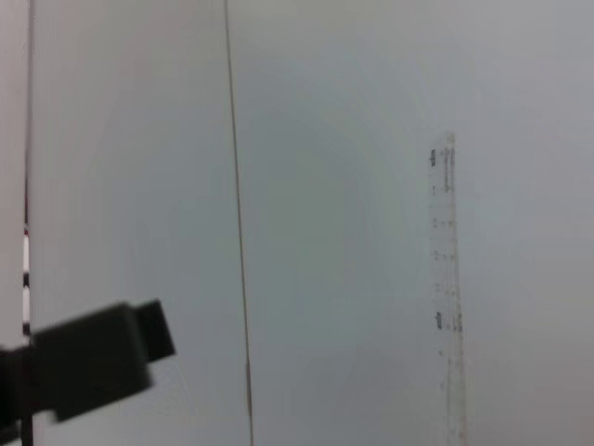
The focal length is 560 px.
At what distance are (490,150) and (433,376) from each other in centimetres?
16.6

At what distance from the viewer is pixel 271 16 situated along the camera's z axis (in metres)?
0.532

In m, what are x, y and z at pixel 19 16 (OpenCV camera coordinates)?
(-0.412, -0.302, 0.821)

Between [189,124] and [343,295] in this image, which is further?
[189,124]

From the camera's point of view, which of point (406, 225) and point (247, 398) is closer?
point (406, 225)

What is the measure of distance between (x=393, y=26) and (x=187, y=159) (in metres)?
0.259

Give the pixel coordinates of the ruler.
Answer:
[447,280]

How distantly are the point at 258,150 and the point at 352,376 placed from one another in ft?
0.733

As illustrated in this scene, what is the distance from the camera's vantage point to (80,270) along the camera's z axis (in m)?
0.706

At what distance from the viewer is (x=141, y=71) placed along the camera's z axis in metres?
0.658

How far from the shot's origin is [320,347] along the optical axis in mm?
472

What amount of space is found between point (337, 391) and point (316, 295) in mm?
80

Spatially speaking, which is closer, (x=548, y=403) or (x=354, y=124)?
(x=548, y=403)

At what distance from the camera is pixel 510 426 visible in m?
0.375

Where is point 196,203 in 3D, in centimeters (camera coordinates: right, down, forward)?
(-11.1, -2.2, 58.2)

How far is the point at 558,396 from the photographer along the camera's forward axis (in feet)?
1.179

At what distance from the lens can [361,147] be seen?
45.8 cm

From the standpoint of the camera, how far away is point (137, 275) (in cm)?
63.6
